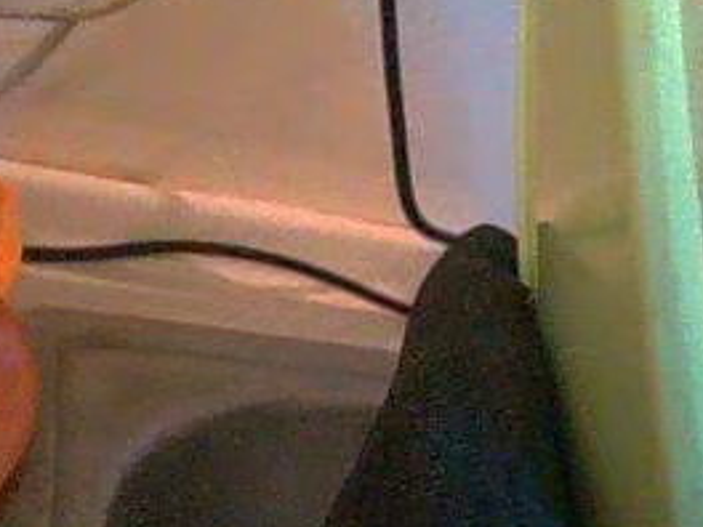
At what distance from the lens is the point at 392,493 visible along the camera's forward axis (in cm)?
6.4

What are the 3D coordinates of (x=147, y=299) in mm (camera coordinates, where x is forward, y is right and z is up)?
(454, -81, -15)

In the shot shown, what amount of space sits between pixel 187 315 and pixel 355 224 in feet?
0.32

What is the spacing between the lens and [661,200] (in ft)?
0.19

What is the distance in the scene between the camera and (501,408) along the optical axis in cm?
6.9

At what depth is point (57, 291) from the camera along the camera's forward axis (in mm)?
440

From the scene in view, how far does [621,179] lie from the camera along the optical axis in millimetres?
61

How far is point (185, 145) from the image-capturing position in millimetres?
488

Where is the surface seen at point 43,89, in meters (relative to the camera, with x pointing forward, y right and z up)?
(0.463, -0.126, 0.072)

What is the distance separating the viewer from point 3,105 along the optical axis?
0.46 metres

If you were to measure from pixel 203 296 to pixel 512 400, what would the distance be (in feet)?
1.34

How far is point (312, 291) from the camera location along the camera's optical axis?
0.50 meters

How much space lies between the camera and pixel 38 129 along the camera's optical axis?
0.47m

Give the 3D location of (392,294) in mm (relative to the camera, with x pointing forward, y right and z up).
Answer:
(513, 21, -15)
